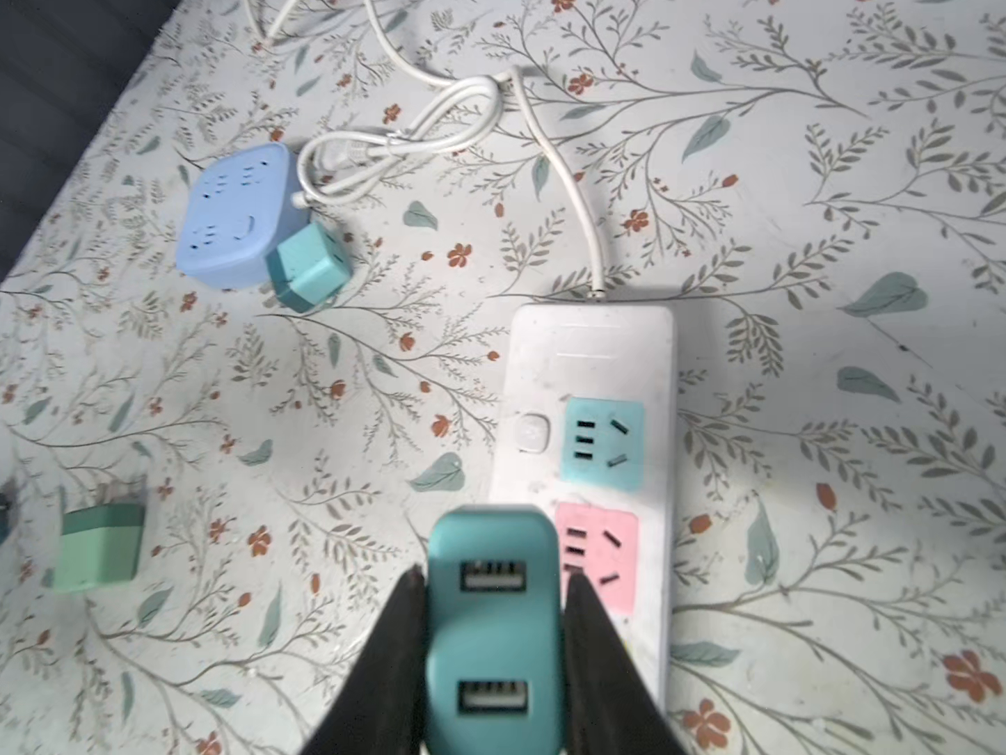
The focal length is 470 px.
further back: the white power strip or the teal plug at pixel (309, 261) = teal plug
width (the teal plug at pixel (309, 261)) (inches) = 2.0
